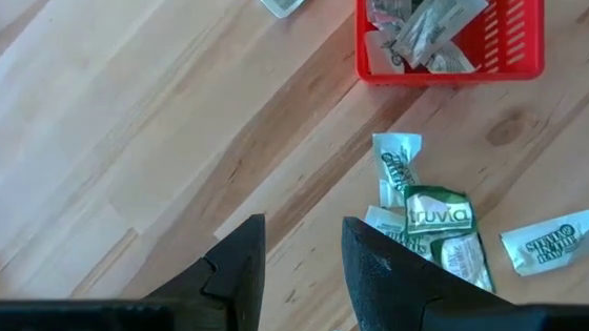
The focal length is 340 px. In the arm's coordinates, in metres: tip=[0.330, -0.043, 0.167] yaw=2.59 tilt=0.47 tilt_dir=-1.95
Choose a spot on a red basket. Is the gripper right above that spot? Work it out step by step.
Red basket: at (500, 41)
Going straight down, the gripper lands at: (308, 223)
Error right in the picture ≈ 0.140 m
Error up in the picture ≈ 0.131 m
Picture right, in the arm's axes = (cos(yaw), sin(yaw)) = (cos(2.59), sin(2.59)) = (-0.852, 0.524)
Picture up, in the arm's axes = (-sin(yaw), cos(yaw)) = (-0.524, -0.852)
Move = error right · picture right + error up · picture up = 0.140 · (-0.852, 0.524) + 0.131 · (-0.524, -0.852) = (-0.188, -0.038) m
New position = tip + move = (0.330, -0.043) + (-0.188, -0.038) = (0.142, -0.081) m
Length of the move = √((-0.188)² + (-0.038)²) = 0.192 m
Lined up (within 0.02 m)? 0.192 ≥ 0.02, so no
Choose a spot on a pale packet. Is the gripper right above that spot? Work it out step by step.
Pale packet: at (453, 4)
Going straight down, the gripper lands at: (308, 223)
Error right in the picture ≈ 0.103 m
Error up in the picture ≈ 0.151 m
Picture right, in the arm's axes = (cos(yaw), sin(yaw)) = (cos(2.59), sin(2.59)) = (-0.852, 0.524)
Picture up, in the arm's axes = (-sin(yaw), cos(yaw)) = (-0.524, -0.852)
Move = error right · picture right + error up · picture up = 0.103 · (-0.852, 0.524) + 0.151 · (-0.524, -0.852) = (-0.167, -0.075) m
New position = tip + move = (0.330, -0.043) + (-0.167, -0.075) = (0.163, -0.118) m
Length of the move = √((-0.167)² + (-0.075)²) = 0.183 m
Lined up (within 0.02 m)? 0.183 ≥ 0.02, so no
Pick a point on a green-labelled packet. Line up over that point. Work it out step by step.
Green-labelled packet: at (439, 208)
Going straight down, the gripper lands at: (308, 223)
Error right in the picture ≈ 0.099 m
Error up in the picture ≈ 0.011 m
Picture right, in the arm's axes = (cos(yaw), sin(yaw)) = (cos(2.59), sin(2.59)) = (-0.852, 0.524)
Picture up, in the arm's axes = (-sin(yaw), cos(yaw)) = (-0.524, -0.852)
Move = error right · picture right + error up · picture up = 0.099 · (-0.852, 0.524) + 0.011 · (-0.524, -0.852) = (-0.090, 0.043) m
New position = tip + move = (0.330, -0.043) + (-0.090, 0.043) = (0.240, 0.000) m
Length of the move = √((-0.090)² + 0.043²) = 0.100 m
Lined up before moving (within 0.02 m)? 0.100 ≥ 0.02, so no
